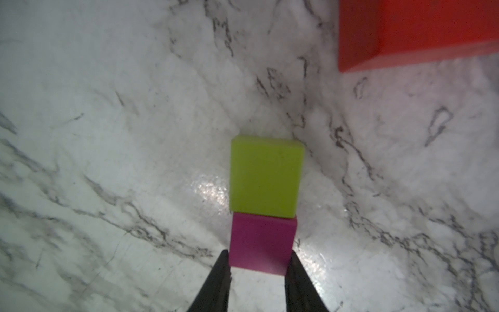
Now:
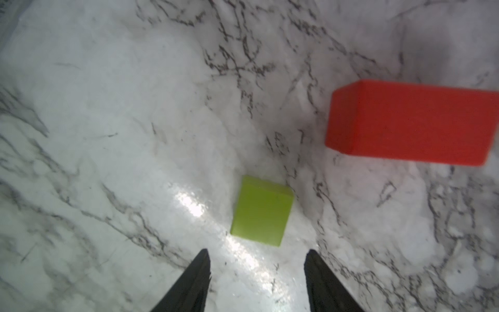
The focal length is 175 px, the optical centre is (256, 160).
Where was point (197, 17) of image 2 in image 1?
out of view
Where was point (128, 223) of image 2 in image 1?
[122, 216]
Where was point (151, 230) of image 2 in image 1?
[147, 219]
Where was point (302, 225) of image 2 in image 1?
[322, 187]
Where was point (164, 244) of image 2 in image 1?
[164, 233]
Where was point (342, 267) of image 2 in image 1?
[382, 233]
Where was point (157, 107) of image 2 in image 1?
[116, 70]
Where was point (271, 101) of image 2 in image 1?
[254, 24]
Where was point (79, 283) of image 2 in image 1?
[93, 283]
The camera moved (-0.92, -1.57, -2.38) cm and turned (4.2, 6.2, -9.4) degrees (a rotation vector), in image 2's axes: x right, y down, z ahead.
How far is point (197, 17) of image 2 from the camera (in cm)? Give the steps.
Match in image 1: out of view, so can't triangulate
Depth ≈ 9.2 cm
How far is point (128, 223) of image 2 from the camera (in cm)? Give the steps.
Match in image 1: (122, 216)
Lens distortion: small
Without the rotation = (122, 216) rotated by (-4.2, -6.2, 9.4) degrees = (76, 209)
Parallax in x = 76 - 128 = -52 px
Pixels from centre = 76 - 256 = -180 px
Depth = (focal length * move right - pixels from centre * move ahead) / parallax = (175 * (-0.92) - (-180) * (-2.38)) / (-52) = (-161 - 428.4) / (-52) = -589.4 / (-52) = 11.3 cm
